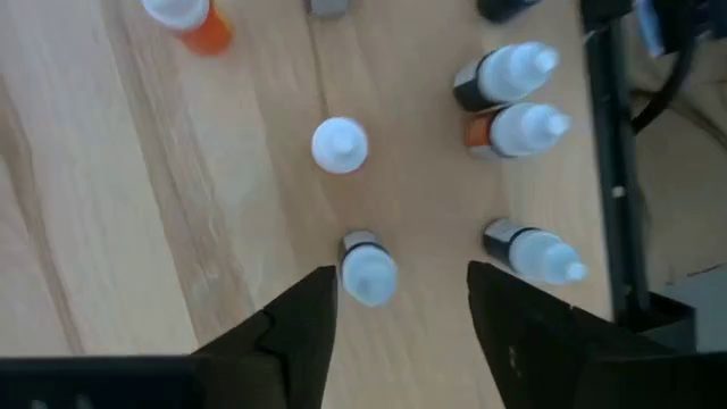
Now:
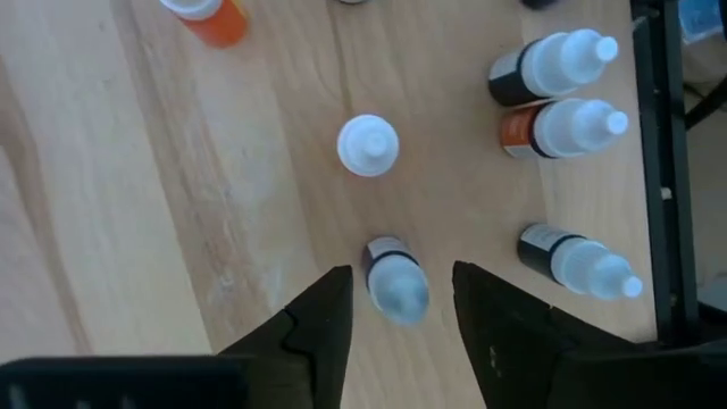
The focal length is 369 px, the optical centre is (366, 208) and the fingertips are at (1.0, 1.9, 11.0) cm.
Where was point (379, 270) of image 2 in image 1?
[352, 260]
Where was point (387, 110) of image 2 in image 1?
[360, 114]
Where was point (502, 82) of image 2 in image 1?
[464, 89]
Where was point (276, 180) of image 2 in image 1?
[257, 178]
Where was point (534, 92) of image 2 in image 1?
[490, 99]
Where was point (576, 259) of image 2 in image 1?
[531, 249]
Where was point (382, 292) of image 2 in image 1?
[353, 278]
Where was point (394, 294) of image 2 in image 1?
[365, 280]
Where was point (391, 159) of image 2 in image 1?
[361, 158]
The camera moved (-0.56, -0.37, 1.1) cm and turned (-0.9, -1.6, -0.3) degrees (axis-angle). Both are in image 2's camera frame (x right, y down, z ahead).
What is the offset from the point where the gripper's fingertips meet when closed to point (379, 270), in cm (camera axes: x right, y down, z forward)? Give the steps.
In image 1: (352, 260)
Lens distortion: small
Corrected for the turn = (352, 260) rotated by (0.9, 1.6, 0.3) degrees = (362, 254)
Disparity in x = 362 - 379 = -17 px
Pixels from centre = 362 - 366 = -4 px
Depth = (focal length * move right - pixels from centre * move ahead) / disparity = (369 * (-0.56) - (-4) * 1.1) / (-17) = (-206.64 - (-4.4)) / (-17) = -202.24 / (-17) = 11.9 cm
Right of the camera = (x - centre x) * depth / focal length = (379 - 366) * 11.9 / 369 = 0.4 cm
Down from the camera = (y - centre y) * depth / focal length = (270 - 208) * 11.9 / 369 = 2.0 cm
From the fingertips = (right, down, depth) - fingertips = (0.4, 2.0, 11.9) - (1.0, 1.9, 11.0) = (-0.6, 0.1, 0.9) cm
Is that point where the fingertips would close? maybe
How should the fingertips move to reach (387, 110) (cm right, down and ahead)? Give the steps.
In image 1: (360, 114)
Lens distortion: small
Corrected for the turn = (360, 114) rotated by (0.9, 1.6, 0.3) degrees = (371, 108)
Disparity in x = 371 - 387 = -16 px
Pixels from centre = 371 - 366 = 5 px
Depth = (focal length * move right - pixels from centre * move ahead) / disparity = (369 * (-0.56) - 5 * 1.1) / (-16) = (-206.64 - 5.5) / (-16) = -212.14 / (-16) = 13.3 cm
Right of the camera = (x - centre x) * depth / focal length = (387 - 366) * 13.3 / 369 = 0.8 cm
Down from the camera = (y - centre y) * depth / focal length = (110 - 208) * 13.3 / 369 = -3.5 cm
From the fingertips = (right, down, depth) - fingertips = (0.8, -3.5, 13.3) - (1.0, 1.9, 11.0) = (-0.2, -5.4, 2.3) cm
Is that point where the fingertips would close? no
